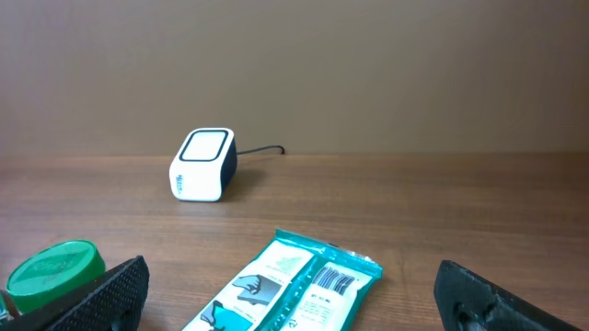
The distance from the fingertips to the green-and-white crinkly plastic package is 0.22 m.
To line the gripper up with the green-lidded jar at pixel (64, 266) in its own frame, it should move 0.19 m left and 0.11 m down.
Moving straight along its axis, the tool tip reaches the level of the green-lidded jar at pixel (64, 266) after 0.12 m.
